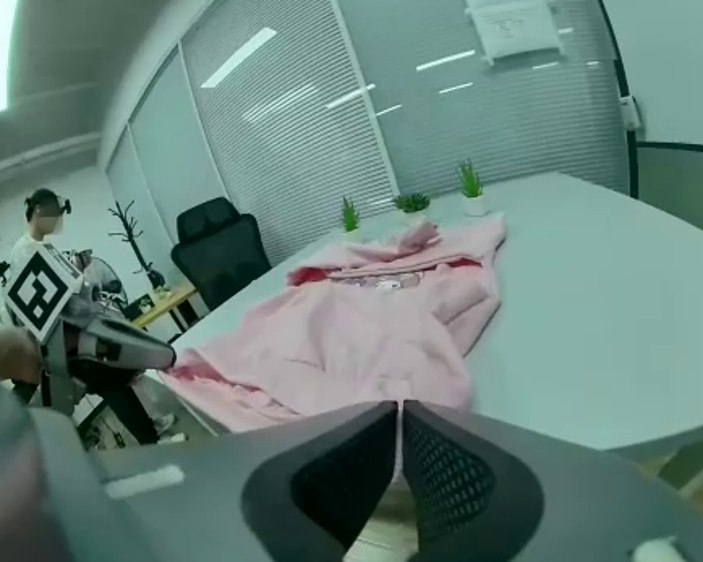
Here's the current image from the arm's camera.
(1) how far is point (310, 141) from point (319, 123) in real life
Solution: 10.4 centimetres
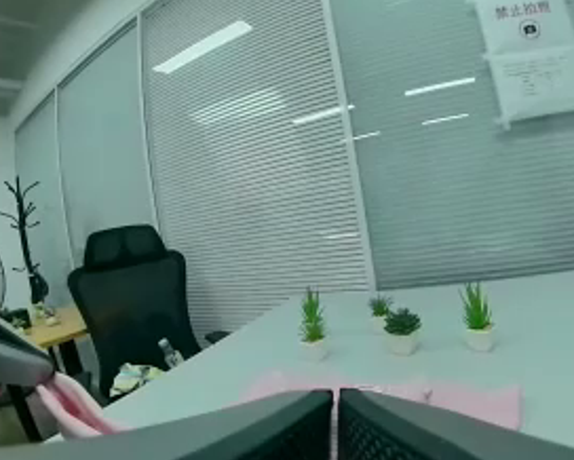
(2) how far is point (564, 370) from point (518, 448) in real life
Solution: 49.2 centimetres
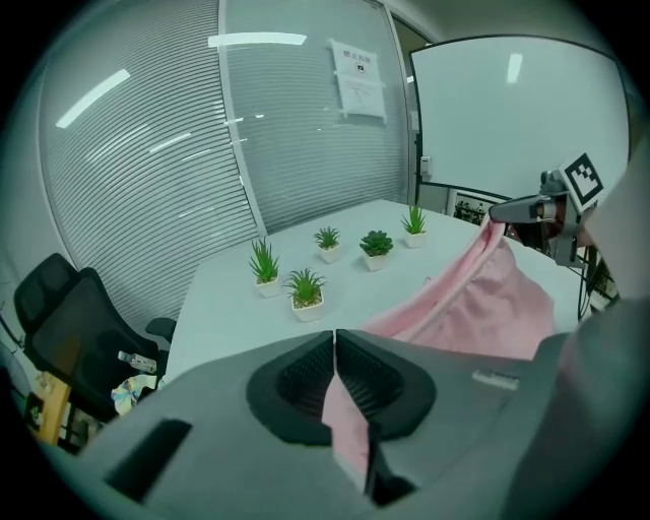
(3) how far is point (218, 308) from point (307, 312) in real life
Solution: 24.6 centimetres
